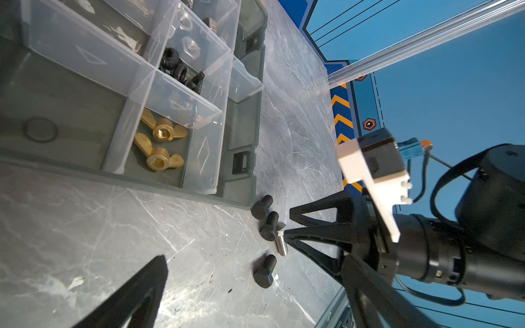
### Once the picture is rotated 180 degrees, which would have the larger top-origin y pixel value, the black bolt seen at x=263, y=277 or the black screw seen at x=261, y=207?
The black screw.

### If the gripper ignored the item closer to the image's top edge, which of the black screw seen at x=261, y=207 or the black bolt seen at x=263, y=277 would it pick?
The black bolt.

